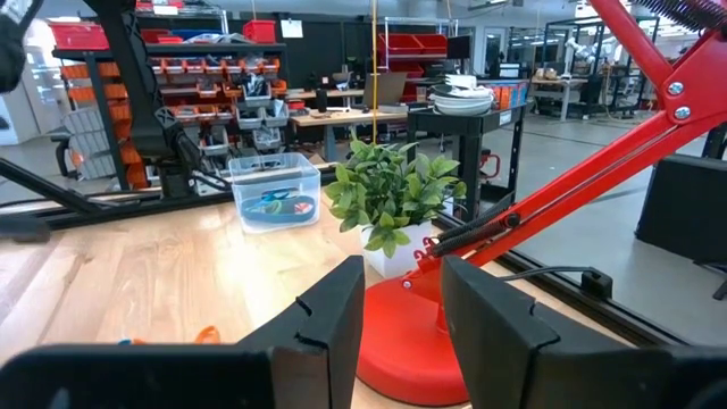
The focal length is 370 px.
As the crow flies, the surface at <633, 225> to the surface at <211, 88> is 2.79m.
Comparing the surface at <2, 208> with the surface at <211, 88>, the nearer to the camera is the surface at <2, 208>.
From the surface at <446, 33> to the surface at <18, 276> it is 5.17m.
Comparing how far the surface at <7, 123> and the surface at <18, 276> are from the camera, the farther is the surface at <7, 123>.
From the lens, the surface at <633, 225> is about 2.42m away.
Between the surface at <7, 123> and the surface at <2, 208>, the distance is 5.13m.
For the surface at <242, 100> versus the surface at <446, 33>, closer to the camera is the surface at <242, 100>.
